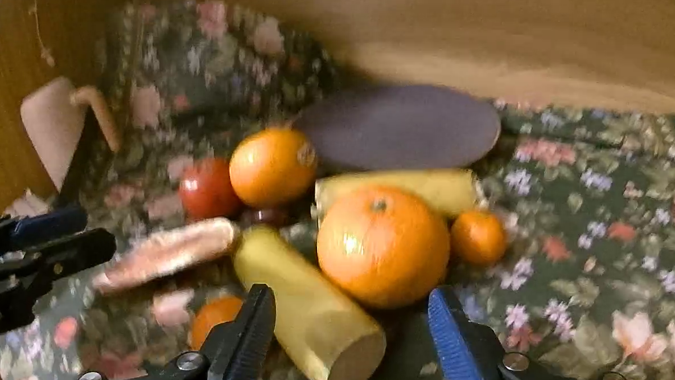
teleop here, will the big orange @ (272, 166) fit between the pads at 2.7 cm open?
no
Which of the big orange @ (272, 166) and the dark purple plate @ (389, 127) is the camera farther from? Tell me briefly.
Farther: the dark purple plate
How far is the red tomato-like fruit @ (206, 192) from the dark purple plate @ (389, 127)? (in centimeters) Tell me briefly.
Somewhere around 18.4 cm.
